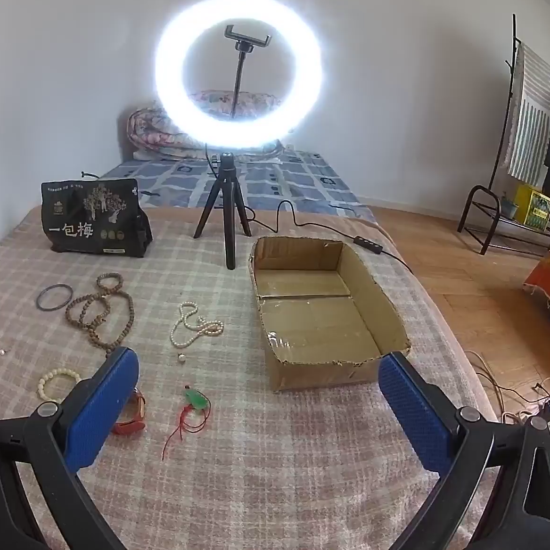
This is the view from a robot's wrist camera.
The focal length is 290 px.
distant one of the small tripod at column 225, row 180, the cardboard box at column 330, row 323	the small tripod
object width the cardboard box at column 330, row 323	18.2 cm
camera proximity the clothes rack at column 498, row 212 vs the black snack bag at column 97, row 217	the black snack bag
